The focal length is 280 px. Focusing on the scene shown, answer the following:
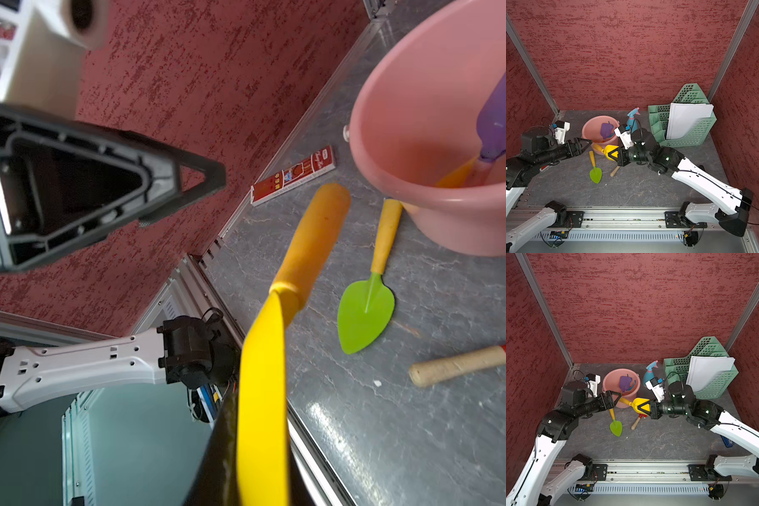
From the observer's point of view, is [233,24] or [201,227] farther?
[201,227]

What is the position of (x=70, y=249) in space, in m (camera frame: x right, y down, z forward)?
(-0.080, -0.002, 0.122)

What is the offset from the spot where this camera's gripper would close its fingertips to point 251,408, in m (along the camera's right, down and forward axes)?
(0.002, -0.012, -0.023)

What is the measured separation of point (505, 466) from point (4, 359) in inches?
21.88

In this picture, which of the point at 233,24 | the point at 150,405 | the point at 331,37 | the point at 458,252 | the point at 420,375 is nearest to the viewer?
the point at 420,375

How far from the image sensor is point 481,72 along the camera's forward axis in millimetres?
320

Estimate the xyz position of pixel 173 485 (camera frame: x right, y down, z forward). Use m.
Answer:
(-0.139, 0.377, 0.497)

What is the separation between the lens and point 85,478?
2.134ft

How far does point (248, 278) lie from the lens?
56.8 cm

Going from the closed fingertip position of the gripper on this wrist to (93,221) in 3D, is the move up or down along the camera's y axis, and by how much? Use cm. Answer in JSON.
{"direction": "up", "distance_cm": 6.2}

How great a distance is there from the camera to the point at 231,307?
1.866ft

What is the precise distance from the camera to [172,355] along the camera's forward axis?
1.290ft

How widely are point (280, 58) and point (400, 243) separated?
0.465 meters

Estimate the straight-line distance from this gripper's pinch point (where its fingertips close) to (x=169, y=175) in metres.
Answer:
0.087

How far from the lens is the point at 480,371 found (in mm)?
313

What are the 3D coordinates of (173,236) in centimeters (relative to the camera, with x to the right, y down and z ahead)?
(-19.7, -3.8, 69.3)

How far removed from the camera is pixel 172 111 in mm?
558

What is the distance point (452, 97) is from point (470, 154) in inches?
3.30

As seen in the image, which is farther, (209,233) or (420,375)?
(209,233)

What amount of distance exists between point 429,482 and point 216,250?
1.722 feet

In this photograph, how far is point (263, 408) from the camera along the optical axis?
72 millimetres

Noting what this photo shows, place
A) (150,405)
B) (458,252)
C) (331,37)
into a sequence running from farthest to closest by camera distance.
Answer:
(331,37)
(150,405)
(458,252)

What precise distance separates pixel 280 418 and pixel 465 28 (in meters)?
0.396

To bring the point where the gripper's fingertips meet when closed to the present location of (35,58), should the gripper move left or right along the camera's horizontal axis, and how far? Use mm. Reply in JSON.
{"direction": "left", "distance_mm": 105}

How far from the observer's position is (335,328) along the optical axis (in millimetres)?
425

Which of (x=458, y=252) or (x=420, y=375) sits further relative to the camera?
(x=458, y=252)

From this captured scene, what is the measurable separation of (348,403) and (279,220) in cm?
32.2
